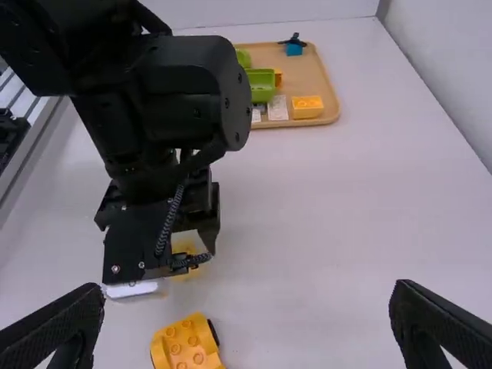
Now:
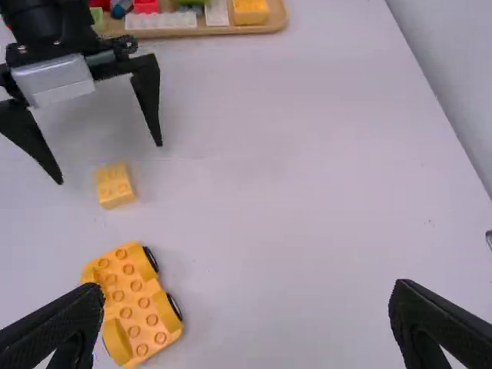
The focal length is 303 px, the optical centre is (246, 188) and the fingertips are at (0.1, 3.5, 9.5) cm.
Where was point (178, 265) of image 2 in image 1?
[238, 341]
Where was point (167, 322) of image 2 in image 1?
out of view
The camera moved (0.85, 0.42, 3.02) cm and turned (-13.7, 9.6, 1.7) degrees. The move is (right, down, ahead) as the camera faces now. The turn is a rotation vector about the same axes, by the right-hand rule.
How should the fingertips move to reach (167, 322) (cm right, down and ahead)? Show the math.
In image 1: out of view, so can't triangulate
Depth ≈ 24.6 cm
Right of the camera = (x - centre x) * depth / focal length = (167 - 246) * 24.6 / 303 = -6.4 cm
Down from the camera = (y - centre y) * depth / focal length = (322 - 188) * 24.6 / 303 = 10.9 cm
Offset = (right, down, depth) - fingertips = (-6.4, 10.9, 24.6) - (0.1, 3.5, 9.5) = (-6.5, 7.4, 15.1) cm
Between the fingers? no
